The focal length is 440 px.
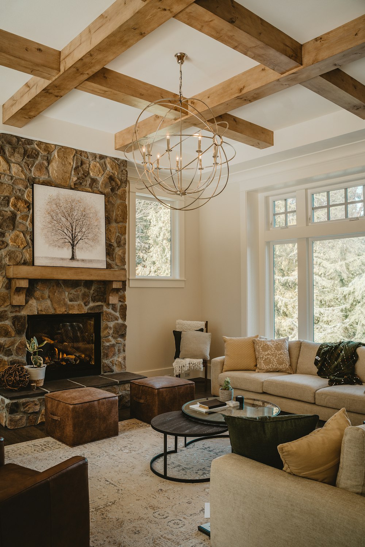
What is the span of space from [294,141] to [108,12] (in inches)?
108

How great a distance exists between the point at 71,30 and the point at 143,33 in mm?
690

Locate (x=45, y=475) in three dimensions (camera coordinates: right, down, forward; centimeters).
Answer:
(-62, 91, 197)

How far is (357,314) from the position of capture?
497 cm

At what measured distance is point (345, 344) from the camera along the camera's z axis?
445 centimetres

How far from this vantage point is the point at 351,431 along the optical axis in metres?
1.76

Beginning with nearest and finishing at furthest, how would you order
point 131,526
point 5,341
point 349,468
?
point 349,468
point 131,526
point 5,341

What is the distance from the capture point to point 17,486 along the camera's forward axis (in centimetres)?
189

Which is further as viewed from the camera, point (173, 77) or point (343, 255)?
point (343, 255)

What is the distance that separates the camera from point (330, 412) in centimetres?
400

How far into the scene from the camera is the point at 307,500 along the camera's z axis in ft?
5.71

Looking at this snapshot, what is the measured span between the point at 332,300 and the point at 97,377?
2910mm

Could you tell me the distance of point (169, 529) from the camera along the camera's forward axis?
2.46m

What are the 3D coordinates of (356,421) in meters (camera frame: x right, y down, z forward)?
(1.53, 1.30, 3.83)

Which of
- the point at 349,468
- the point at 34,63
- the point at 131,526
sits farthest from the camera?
the point at 34,63

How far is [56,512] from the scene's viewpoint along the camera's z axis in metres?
1.96

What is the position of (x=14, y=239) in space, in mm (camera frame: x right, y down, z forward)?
(-1742, -353, 4512)

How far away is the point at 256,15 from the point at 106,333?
146 inches

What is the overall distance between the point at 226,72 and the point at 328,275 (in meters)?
2.73

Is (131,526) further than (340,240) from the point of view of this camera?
No

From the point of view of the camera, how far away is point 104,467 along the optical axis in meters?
3.29

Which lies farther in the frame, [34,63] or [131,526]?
[34,63]

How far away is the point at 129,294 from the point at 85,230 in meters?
1.20
